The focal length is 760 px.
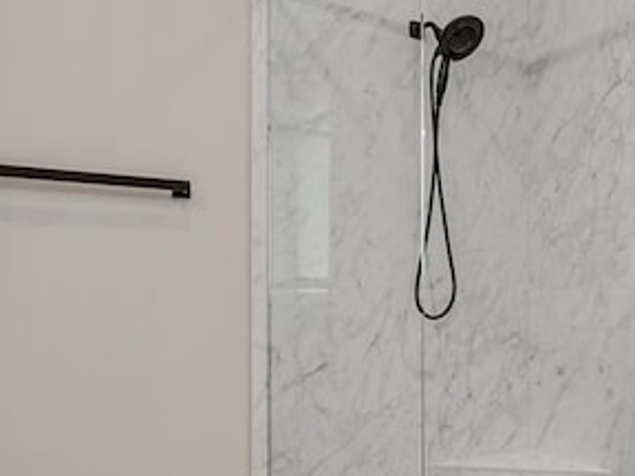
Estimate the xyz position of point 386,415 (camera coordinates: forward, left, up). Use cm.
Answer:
(189, -18, -45)

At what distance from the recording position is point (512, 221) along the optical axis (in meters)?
1.82

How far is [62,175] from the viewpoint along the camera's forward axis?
1.97 m

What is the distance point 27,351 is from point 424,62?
1180 millimetres

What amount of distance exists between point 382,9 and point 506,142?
446 millimetres

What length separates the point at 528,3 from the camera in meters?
1.85

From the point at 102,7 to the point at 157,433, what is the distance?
1.11 m

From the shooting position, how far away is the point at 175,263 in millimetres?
2136

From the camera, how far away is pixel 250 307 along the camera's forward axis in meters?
2.22

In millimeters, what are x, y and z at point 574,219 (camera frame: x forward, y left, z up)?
(1873, -658, 49)

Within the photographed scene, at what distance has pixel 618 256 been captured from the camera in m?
1.90

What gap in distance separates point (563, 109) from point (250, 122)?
89 centimetres

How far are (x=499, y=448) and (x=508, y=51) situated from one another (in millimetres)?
996

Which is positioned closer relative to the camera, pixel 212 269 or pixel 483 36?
pixel 483 36

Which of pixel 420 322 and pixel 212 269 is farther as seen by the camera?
pixel 212 269

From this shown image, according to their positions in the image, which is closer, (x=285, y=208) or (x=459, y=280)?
(x=459, y=280)

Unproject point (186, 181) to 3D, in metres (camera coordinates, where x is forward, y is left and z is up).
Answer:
(2.15, 0.34, 0.15)

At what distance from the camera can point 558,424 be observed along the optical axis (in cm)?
192

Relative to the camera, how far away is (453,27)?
180cm

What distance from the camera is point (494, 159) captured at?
71.8 inches

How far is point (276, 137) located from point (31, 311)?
0.78 metres
